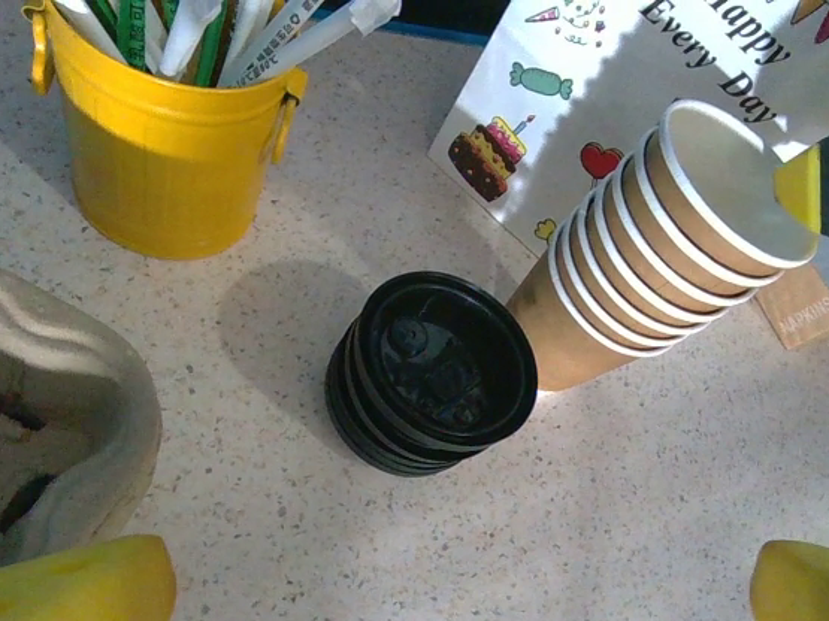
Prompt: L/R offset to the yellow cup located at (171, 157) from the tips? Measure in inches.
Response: 4.9in left, approximately.

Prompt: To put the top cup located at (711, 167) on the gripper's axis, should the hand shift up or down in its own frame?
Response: It's up in the gripper's frame.

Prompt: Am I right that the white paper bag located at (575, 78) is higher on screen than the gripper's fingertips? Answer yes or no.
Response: Yes.

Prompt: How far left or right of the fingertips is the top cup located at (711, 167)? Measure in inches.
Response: Maybe 4.0in right.

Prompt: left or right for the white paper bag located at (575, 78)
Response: From what I can see, right.

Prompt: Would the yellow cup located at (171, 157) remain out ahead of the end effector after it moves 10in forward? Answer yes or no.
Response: no

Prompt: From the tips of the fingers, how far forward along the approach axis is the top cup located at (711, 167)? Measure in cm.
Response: That'd be 18.1cm.

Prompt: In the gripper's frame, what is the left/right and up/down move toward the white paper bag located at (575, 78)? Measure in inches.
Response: Go 2.6in right and 2.5in up.

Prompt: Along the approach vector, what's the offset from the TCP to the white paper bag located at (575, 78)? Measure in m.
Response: Still 0.305m.

